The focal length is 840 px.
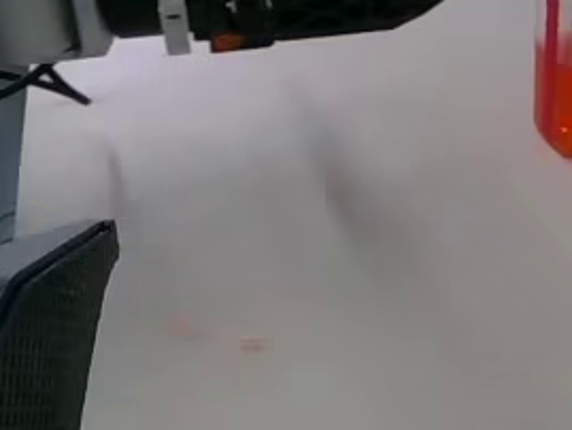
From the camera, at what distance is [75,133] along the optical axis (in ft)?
1.605

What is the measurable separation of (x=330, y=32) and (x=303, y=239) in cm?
9.4

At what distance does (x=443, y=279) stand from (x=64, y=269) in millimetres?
280

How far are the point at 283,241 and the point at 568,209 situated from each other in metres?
0.131

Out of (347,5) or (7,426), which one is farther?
(347,5)

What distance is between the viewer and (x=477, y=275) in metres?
0.350

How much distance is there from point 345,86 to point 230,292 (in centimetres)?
18.0

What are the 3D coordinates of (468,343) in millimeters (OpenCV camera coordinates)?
(70, 49, 321)

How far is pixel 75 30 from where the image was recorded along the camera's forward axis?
14.17 inches

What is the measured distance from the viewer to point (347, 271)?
361 millimetres

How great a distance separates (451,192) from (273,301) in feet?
0.350

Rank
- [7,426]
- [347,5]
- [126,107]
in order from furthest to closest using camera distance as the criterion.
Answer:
[126,107] > [347,5] > [7,426]

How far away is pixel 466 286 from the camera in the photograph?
34.6 cm

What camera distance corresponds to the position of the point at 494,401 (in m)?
0.298

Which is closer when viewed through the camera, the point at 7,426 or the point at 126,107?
the point at 7,426

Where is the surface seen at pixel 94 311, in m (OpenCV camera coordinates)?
(-0.022, 0.011, 0.096)

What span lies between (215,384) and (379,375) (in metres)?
0.062

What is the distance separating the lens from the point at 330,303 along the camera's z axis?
1.138ft

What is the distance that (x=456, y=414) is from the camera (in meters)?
0.296

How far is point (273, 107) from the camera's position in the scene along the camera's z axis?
48.1 cm

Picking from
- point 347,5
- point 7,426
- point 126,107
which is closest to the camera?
point 7,426

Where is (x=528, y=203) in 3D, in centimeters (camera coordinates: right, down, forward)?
(11.3, -0.5, 38.5)
